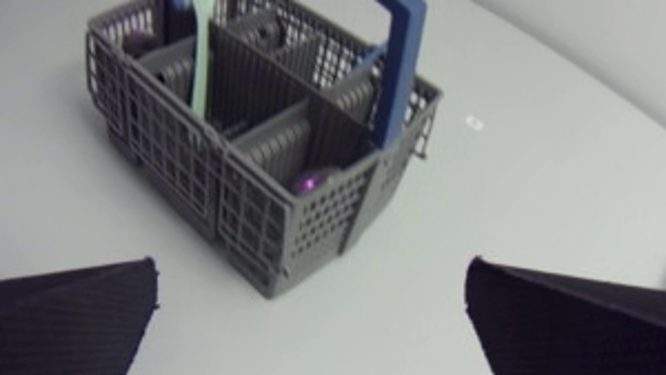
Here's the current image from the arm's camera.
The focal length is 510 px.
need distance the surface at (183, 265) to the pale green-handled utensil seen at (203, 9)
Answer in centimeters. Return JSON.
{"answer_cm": 18.2}
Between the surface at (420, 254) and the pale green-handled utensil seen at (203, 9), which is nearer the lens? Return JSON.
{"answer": "pale green-handled utensil seen at (203, 9)"}
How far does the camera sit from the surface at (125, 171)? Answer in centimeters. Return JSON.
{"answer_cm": 38.6}
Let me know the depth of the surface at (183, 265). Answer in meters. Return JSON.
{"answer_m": 0.344}
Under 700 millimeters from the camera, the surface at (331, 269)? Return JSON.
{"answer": true}
